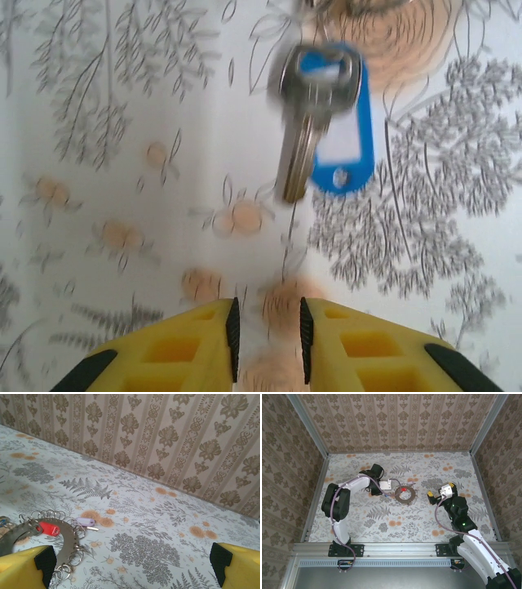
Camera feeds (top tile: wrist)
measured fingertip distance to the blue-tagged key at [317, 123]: 6.3 centimeters
